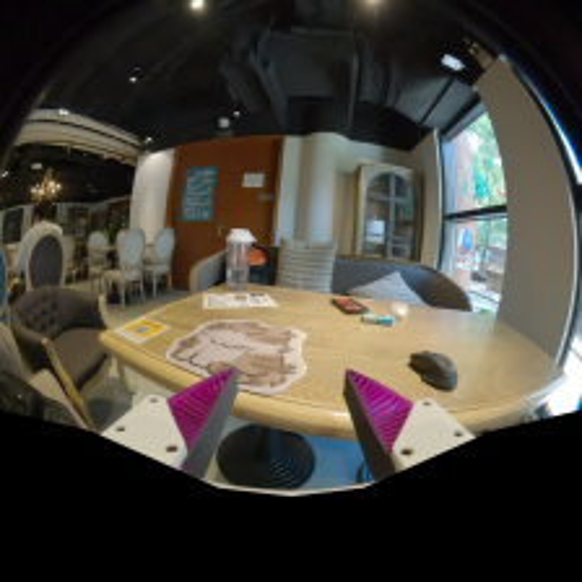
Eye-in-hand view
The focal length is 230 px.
> For this image, determine the depth of the spot at (x=359, y=333). Use cm. Return JSON.
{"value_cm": 51}
> What's the distance to the spot at (x=442, y=198) from the camera position in cm? Return JSON.
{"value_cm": 190}
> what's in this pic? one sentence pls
A fisheye view of a gripper with magenta-lined fingers facing a wooden table in a café-like room, with a few small items on the tabletop.
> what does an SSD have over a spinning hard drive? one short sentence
It reads and writes data faster and has no moving parts.
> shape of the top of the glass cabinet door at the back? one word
Arched
> Tell me the distance from the viewpoint to the spot at (x=417, y=344). Use cm. Return JSON.
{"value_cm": 46}
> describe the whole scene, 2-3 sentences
It's an indoor seating area with a dark ceiling, a light wood table in front and a dark sofa with cushions behind it. On the table are a clear bottle with a white lid, a computer mouse, a brown and cream patterned mat, some papers and a few small items. Upholstered chairs are on the left, a brown door is at the back and a large window is on the right.
> Are the camera and the point at (x=313, y=365) separated by more than 60 centimetres? Return JSON.
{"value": false}
